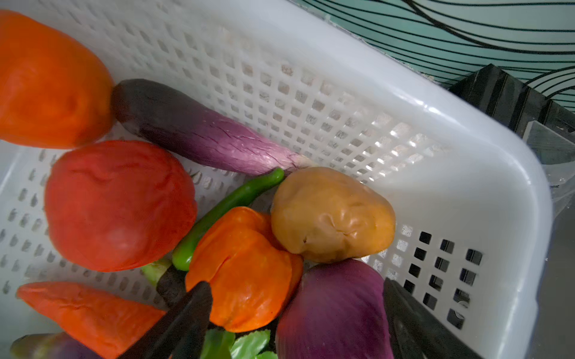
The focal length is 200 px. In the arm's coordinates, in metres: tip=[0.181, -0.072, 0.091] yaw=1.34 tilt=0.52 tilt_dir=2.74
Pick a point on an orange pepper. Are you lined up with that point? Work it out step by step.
Orange pepper: at (246, 273)
Where the gripper would land: (287, 265)
Gap right in the picture ~ -0.025 m
Gap up in the picture ~ 0.001 m
Picture right, in the arm's axes = (cos(yaw), sin(yaw)) = (cos(1.34), sin(1.34)) = (0.229, 0.973)
Picture up, in the arm's axes = (-sin(yaw), cos(yaw)) = (-0.973, 0.229)
Move = gap right * picture right + gap up * picture up = -0.025 * (0.229, 0.973) + 0.001 * (-0.973, 0.229) = (-0.007, -0.024) m
New position = tip + move = (0.181, -0.072) + (-0.007, -0.024) = (0.174, -0.096) m
Length of the move = sqrt((-0.007)**2 + (-0.024)**2) = 0.025 m
Lined up (within 0.02 m)? 0.025 >= 0.02, so no
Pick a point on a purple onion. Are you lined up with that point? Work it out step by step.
Purple onion: at (336, 310)
Where the gripper would land: (287, 265)
Gap right in the picture ~ 0.021 m
Gap up in the picture ~ -0.011 m
Picture right, in the arm's axes = (cos(yaw), sin(yaw)) = (cos(1.34), sin(1.34)) = (0.229, 0.973)
Picture up, in the arm's axes = (-sin(yaw), cos(yaw)) = (-0.973, 0.229)
Move = gap right * picture right + gap up * picture up = 0.021 * (0.229, 0.973) + (-0.011) * (-0.973, 0.229) = (0.016, 0.018) m
New position = tip + move = (0.181, -0.072) + (0.016, 0.018) = (0.197, -0.054) m
Length of the move = sqrt(0.016**2 + 0.018**2) = 0.024 m
Lined up (within 0.02 m)? 0.024 >= 0.02, so no
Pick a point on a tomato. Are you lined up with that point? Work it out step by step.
Tomato: at (118, 205)
Where the gripper would land: (287, 265)
Gap right in the picture ~ -0.089 m
Gap up in the picture ~ 0.038 m
Picture right, in the arm's axes = (cos(yaw), sin(yaw)) = (cos(1.34), sin(1.34)) = (0.229, 0.973)
Picture up, in the arm's axes = (-sin(yaw), cos(yaw)) = (-0.973, 0.229)
Move = gap right * picture right + gap up * picture up = -0.089 * (0.229, 0.973) + 0.038 * (-0.973, 0.229) = (-0.057, -0.078) m
New position = tip + move = (0.181, -0.072) + (-0.057, -0.078) = (0.124, -0.150) m
Length of the move = sqrt((-0.057)**2 + (-0.078)**2) = 0.097 m
Lined up (within 0.02 m)? 0.097 >= 0.02, so no
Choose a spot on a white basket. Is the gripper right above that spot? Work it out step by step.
White basket: at (466, 156)
Where the gripper would land: (287, 265)
Gap right in the picture ~ 0.085 m
Gap up in the picture ~ 0.060 m
Picture right, in the arm's axes = (cos(yaw), sin(yaw)) = (cos(1.34), sin(1.34)) = (0.229, 0.973)
Picture up, in the arm's axes = (-sin(yaw), cos(yaw)) = (-0.973, 0.229)
Move = gap right * picture right + gap up * picture up = 0.085 * (0.229, 0.973) + 0.060 * (-0.973, 0.229) = (-0.039, 0.096) m
New position = tip + move = (0.181, -0.072) + (-0.039, 0.096) = (0.142, 0.024) m
Length of the move = sqrt((-0.039)**2 + 0.096**2) = 0.104 m
Lined up (within 0.02 m)? 0.104 >= 0.02, so no
